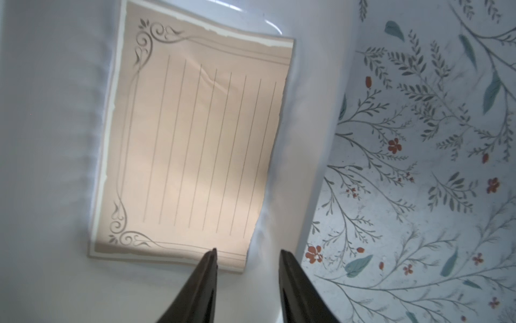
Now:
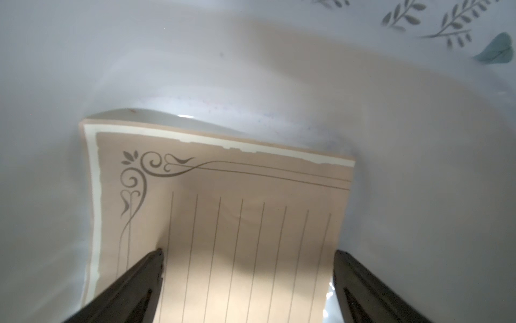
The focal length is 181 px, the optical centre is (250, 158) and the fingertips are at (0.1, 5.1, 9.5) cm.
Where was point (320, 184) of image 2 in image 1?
[269, 59]
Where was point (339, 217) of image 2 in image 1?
[282, 85]
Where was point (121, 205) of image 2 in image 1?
[134, 58]
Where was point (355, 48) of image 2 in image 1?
out of view
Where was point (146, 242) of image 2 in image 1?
[148, 90]
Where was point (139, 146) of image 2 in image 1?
[150, 16]
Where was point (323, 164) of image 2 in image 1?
[273, 46]
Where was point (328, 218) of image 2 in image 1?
[274, 85]
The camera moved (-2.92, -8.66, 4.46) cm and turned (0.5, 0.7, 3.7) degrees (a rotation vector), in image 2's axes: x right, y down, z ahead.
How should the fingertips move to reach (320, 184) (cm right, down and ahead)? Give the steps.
In image 1: (269, 59)
Lens distortion: small, but non-square pixels can throw off triangulation
Estimated depth: about 10.5 cm
Right of the camera = (x - centre x) * depth / focal length = (320 - 250) * 10.5 / 181 = 4.1 cm
Down from the camera = (y - centre y) * depth / focal length = (184 - 158) * 10.5 / 181 = 1.5 cm
Offset = (right, down, depth) - fingertips = (4.1, 1.5, 10.5) - (0.1, 5.1, 9.5) = (4.0, -3.6, 1.0) cm
Between the fingers? no
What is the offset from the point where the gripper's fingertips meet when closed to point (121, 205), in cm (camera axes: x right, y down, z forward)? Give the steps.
In image 1: (134, 58)
Lens distortion: small, but non-square pixels can throw off triangulation
Estimated depth: about 9.3 cm
Right of the camera = (x - centre x) * depth / focal length = (121 - 250) * 9.3 / 181 = -6.6 cm
Down from the camera = (y - centre y) * depth / focal length = (205 - 158) * 9.3 / 181 = 2.4 cm
Offset = (right, down, depth) - fingertips = (-6.6, 2.4, 9.3) - (0.1, 5.1, 9.5) = (-6.7, -2.7, -0.2) cm
Between the fingers? no
